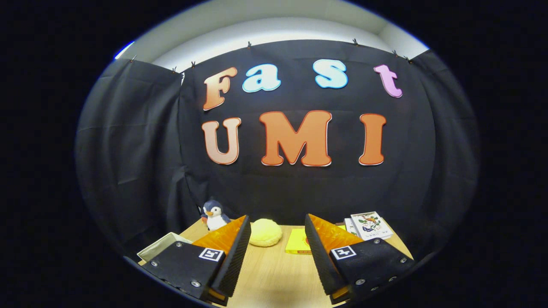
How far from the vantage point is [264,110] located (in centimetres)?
73.0

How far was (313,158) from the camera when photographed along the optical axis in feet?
2.269

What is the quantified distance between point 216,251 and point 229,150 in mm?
810

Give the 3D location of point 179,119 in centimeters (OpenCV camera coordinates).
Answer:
(-82.8, -38.1, 91.5)

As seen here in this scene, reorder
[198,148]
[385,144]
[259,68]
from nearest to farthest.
[385,144] → [259,68] → [198,148]

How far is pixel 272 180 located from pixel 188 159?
700 millimetres

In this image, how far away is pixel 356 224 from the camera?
1.616 feet

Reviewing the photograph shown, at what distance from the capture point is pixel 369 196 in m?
0.636

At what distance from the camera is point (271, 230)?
0.527 meters

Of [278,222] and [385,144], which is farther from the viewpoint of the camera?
[278,222]

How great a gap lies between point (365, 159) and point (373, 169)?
0.079 metres

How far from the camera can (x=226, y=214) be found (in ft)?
2.991

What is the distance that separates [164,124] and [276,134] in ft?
2.969

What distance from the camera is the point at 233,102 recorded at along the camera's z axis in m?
0.776

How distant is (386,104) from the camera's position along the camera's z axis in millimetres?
552

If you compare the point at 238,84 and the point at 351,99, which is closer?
the point at 351,99

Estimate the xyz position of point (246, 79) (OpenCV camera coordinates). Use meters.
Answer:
(-0.206, -0.580, 0.737)

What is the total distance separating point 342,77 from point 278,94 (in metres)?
0.385

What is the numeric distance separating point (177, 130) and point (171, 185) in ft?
1.658

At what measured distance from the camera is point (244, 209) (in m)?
0.850

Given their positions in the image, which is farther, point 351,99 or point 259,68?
point 259,68

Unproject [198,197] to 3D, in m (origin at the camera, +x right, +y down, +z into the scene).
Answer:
(-0.645, 0.352, 0.964)

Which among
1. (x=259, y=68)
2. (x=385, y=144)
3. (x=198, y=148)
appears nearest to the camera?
(x=385, y=144)
